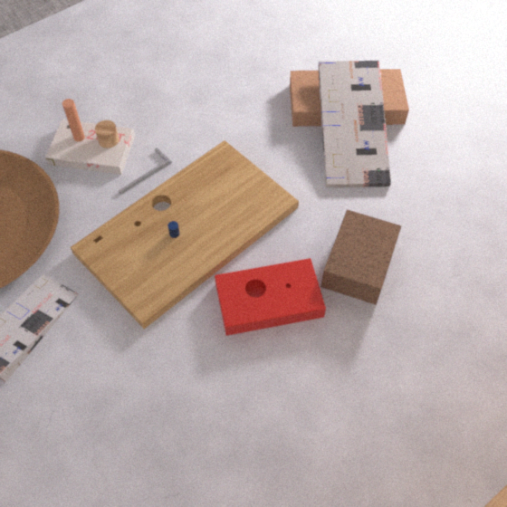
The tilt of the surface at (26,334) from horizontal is 9°.
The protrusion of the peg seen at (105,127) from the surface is 0.8in.
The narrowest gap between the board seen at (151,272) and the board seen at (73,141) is 1.9in.
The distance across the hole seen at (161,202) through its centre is 0.8in.
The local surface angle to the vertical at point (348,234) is 90°.
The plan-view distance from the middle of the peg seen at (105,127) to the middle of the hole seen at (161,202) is 4.2in.
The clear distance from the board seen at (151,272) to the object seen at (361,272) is 2.0in.
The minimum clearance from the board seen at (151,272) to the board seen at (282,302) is 0.4in.
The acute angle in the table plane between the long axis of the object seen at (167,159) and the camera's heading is 49°.
